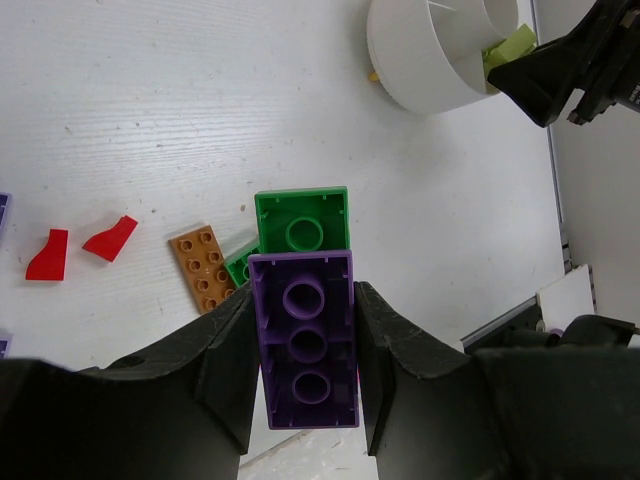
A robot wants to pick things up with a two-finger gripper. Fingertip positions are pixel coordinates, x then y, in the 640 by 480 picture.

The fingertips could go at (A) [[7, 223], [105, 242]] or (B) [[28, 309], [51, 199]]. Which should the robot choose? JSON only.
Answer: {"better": "B", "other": "blocked"}

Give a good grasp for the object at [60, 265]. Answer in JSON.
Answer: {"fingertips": [[10, 257], [82, 261]]}

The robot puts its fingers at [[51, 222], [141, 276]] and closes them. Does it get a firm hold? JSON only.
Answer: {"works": false, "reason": "blocked"}

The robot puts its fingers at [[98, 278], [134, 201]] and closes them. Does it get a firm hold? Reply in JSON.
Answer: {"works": true}

